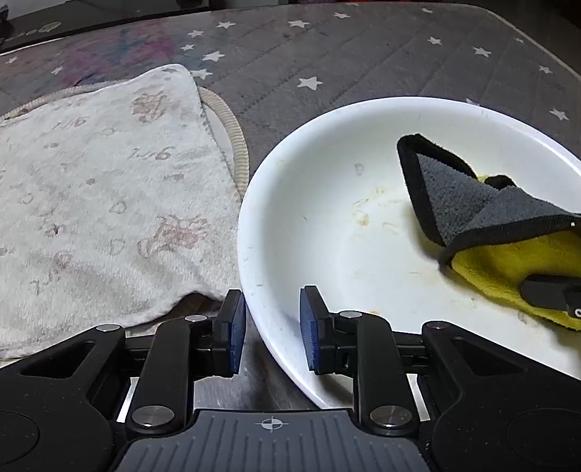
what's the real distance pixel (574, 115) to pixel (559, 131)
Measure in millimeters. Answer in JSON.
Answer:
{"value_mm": 55}
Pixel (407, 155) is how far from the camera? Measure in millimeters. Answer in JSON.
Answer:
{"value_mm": 200}
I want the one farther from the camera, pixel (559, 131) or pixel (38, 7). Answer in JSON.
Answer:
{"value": "pixel (38, 7)"}
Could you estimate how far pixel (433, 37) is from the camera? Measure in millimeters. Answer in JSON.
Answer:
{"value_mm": 434}
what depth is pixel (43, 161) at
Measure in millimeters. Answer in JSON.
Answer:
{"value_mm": 286}
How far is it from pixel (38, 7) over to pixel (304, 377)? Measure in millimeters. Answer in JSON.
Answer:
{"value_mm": 2575}
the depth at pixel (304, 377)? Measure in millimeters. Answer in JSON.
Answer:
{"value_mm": 136}
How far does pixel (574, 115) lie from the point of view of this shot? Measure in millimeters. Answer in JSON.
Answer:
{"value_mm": 334}
